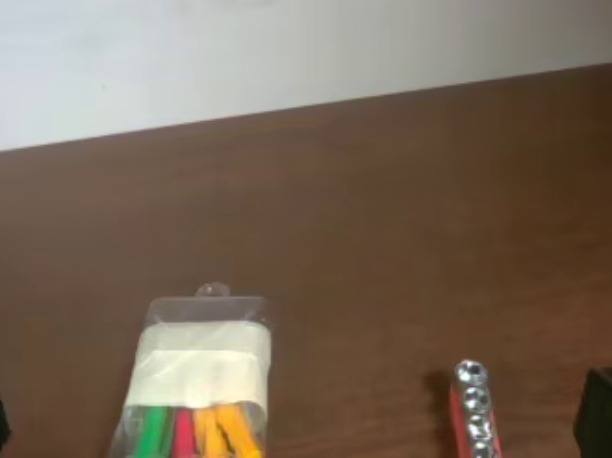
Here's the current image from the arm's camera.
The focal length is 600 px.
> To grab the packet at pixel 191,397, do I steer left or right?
left
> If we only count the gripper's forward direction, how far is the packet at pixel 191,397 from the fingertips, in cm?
13.7
